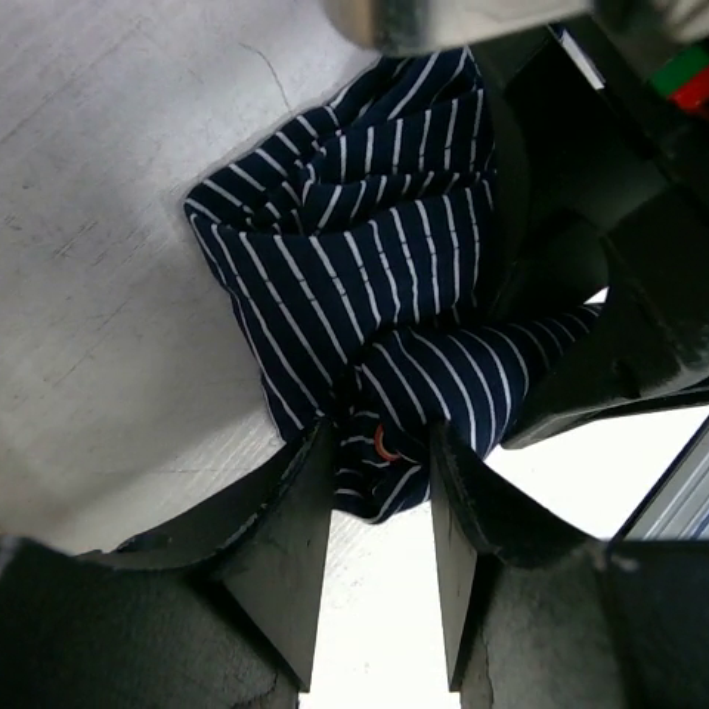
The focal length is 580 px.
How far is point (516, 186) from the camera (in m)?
0.127
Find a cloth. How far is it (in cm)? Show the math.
Pixel: (341, 235)
Endpoints: (309, 109), (476, 450)
Apparent size = sqrt((476 - 309)^2 + (450 - 109)^2) = 380 px
Physical size: about 9.4 cm
Distance from the camera = focal length * physical size / apparent size = 580 * 9.4 / 380 = 14.3 cm
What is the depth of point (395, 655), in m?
0.244
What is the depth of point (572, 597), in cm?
3.3
